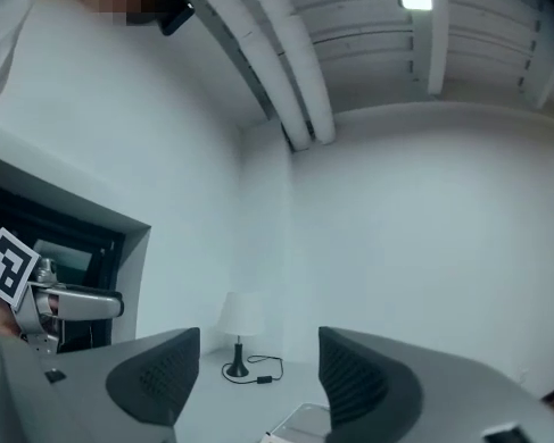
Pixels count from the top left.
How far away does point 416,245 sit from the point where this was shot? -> around 927 millimetres
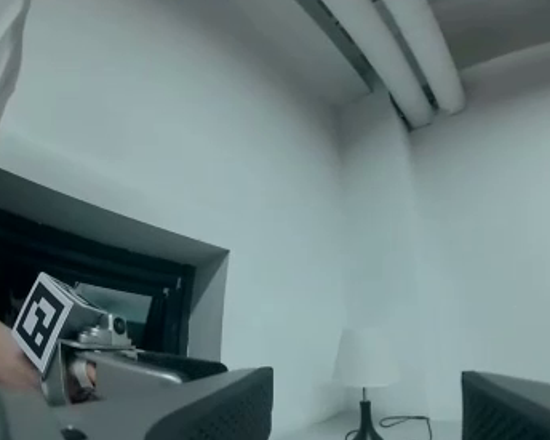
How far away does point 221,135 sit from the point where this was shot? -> around 948 millimetres
